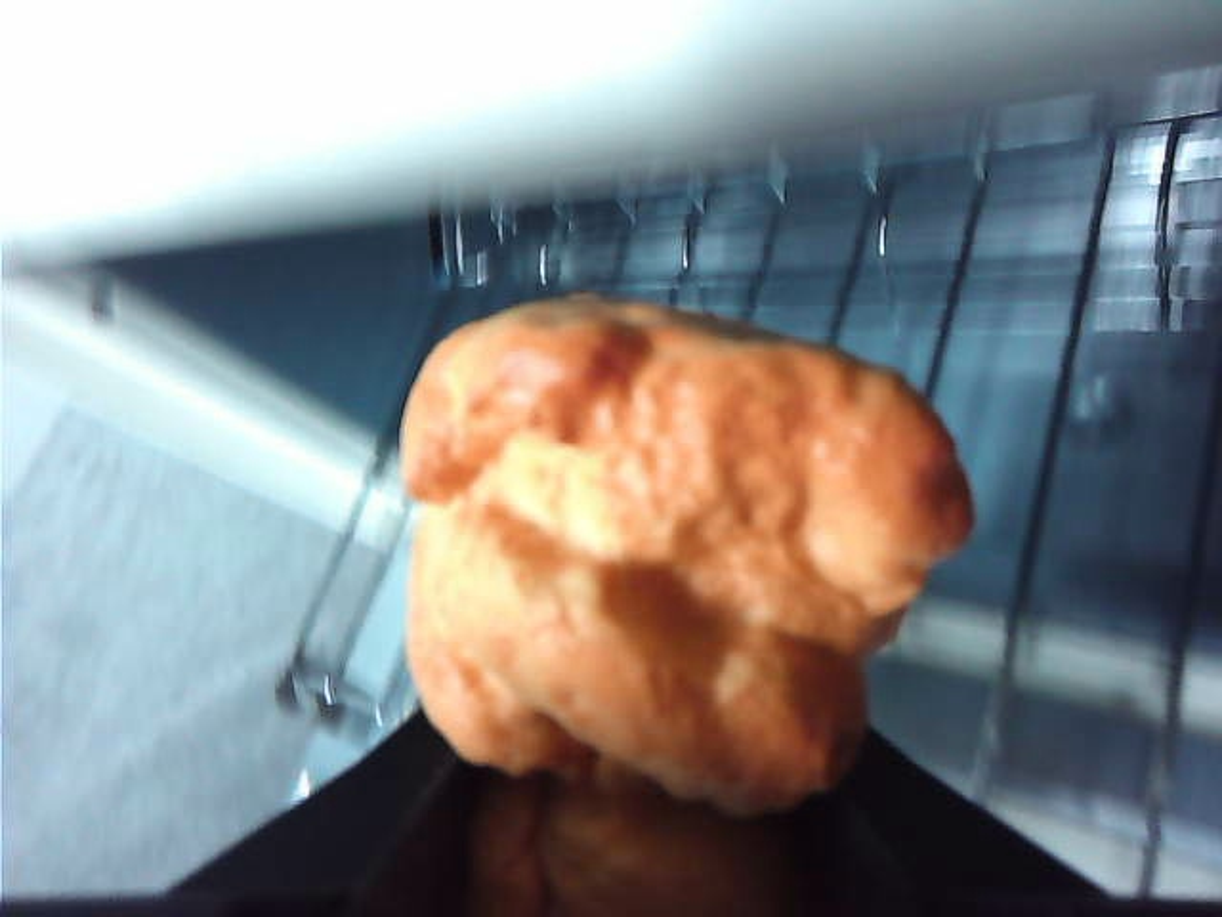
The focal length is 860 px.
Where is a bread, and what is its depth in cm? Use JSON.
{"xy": [669, 533], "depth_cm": 7.0}
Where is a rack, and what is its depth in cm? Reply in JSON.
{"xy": [1070, 342], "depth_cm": 20.4}
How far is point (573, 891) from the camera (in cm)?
7.7
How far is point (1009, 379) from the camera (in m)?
0.208
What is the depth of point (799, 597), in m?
0.073
